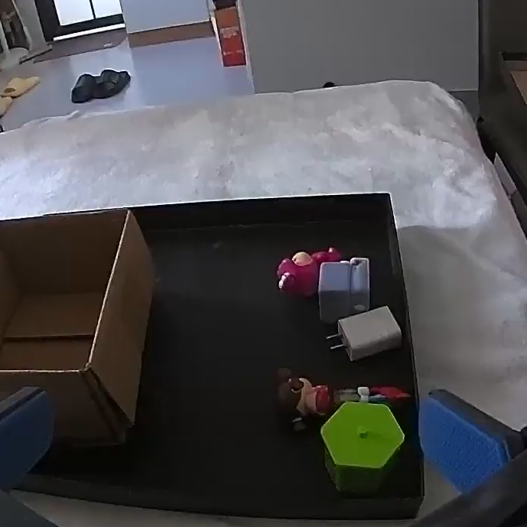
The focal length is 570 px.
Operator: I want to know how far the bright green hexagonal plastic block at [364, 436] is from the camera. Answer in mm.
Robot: roughly 331 mm
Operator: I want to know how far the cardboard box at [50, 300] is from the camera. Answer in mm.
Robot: roughly 524 mm
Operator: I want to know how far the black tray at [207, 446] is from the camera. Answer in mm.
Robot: roughly 388 mm
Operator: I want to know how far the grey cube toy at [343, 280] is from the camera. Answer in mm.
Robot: roughly 445 mm
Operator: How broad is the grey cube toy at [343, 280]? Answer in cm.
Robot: roughly 4.0 cm
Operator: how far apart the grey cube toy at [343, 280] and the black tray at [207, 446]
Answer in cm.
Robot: roughly 16.7 cm
